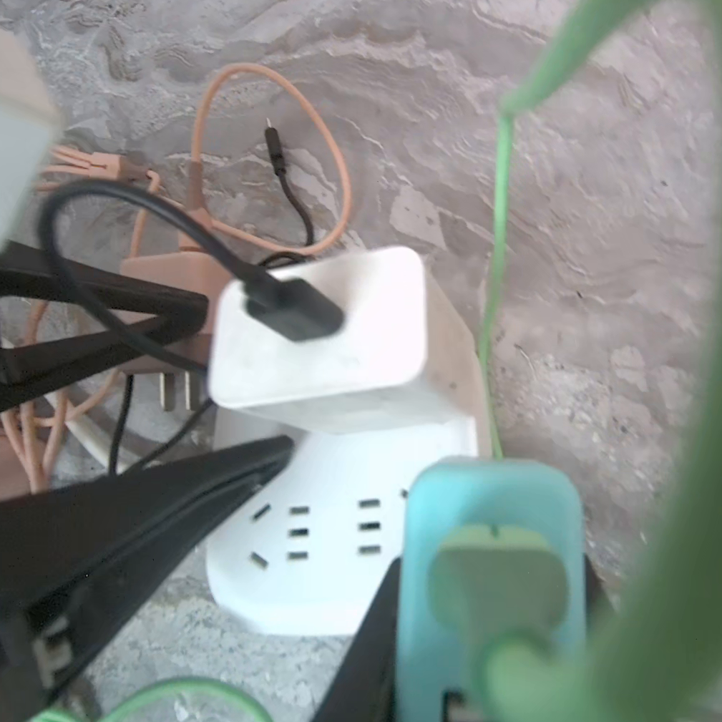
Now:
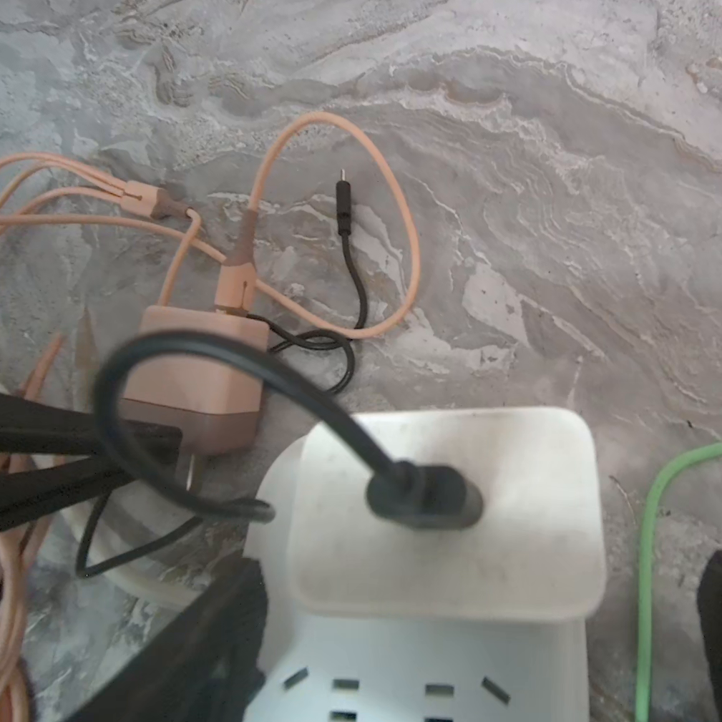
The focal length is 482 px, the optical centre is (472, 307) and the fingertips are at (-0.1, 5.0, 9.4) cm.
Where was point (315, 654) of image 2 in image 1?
[274, 494]
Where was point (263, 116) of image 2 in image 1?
[206, 80]
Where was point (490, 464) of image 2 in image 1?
[348, 290]
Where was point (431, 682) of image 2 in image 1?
[363, 499]
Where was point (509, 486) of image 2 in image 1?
[361, 303]
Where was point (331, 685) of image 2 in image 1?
[288, 512]
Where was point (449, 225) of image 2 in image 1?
[375, 156]
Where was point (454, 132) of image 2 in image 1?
[375, 72]
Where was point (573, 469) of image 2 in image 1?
[404, 287]
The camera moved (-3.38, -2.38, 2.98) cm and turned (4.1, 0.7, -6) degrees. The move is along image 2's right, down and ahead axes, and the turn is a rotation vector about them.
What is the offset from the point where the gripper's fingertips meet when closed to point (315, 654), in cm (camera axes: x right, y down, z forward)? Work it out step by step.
In image 1: (274, 494)
Lens distortion: small
With the camera's turn undone = (274, 494) rotated by (-4.1, -0.7, 6) degrees = (240, 513)
Disparity in y = 513 − 654 = -141 px
Pixels from centre = 513 − 307 = 206 px
Depth = (focal length × move down − pixels from centre × move ahead) / disparity = (482 × (-2.38) − 206 × 2.98) / (-141) = (-1147.16 − 613.88) / (-141) = -1761.04 / (-141) = 12.5 cm
Right of the camera ≈ -4.1 cm
Down from the camera ≈ 8.4 cm
From the fingertips = (right, down, depth) − fingertips = (-4.1, 8.4, 12.5) − (-0.1, 5.0, 9.4) = (-4.0, 3.4, 3.1) cm
Between the fingers? no
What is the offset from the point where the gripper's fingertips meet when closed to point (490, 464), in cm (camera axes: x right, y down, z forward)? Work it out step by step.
In image 1: (348, 290)
Lens distortion: small
With the camera's turn undone = (348, 290) rotated by (-4.1, -0.7, 6) degrees = (342, 311)
Disparity in y = 311 − 464 = -153 px
Pixels from centre = 311 − 307 = 4 px
Depth = (focal length × move down − pixels from centre × move ahead) / disparity = (482 × (-2.38) − 4 × 2.98) / (-153) = (-1147.16 − 11.92) / (-153) = -1159.08 / (-153) = 7.6 cm
Right of the camera ≈ 0.3 cm
Down from the camera ≈ 2.3 cm
From the fingertips = (right, down, depth) − fingertips = (0.3, 2.3, 7.6) − (-0.1, 5.0, 9.4) = (0.4, -2.7, -1.8) cm
Between the fingers? no
